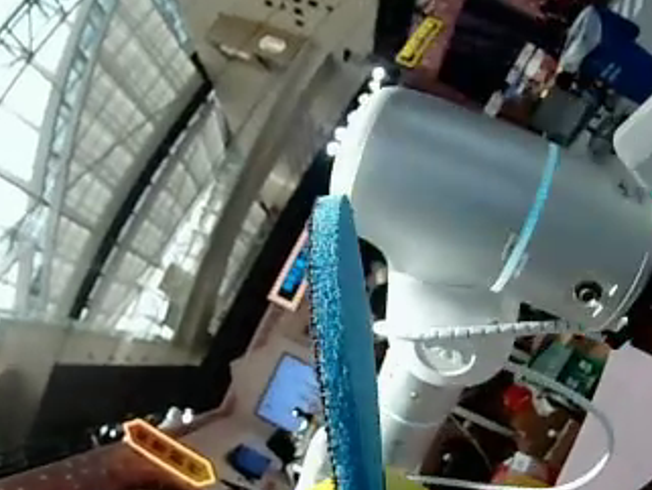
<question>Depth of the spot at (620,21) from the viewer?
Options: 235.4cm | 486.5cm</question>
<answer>235.4cm</answer>
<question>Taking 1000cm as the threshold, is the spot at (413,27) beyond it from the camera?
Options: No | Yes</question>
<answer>No</answer>
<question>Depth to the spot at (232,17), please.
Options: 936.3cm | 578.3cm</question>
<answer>578.3cm</answer>
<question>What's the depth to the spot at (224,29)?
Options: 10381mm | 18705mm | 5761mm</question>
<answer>5761mm</answer>
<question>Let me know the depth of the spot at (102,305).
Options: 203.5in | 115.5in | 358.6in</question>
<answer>203.5in</answer>
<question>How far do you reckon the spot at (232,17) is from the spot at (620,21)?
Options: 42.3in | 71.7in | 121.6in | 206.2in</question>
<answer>206.2in</answer>
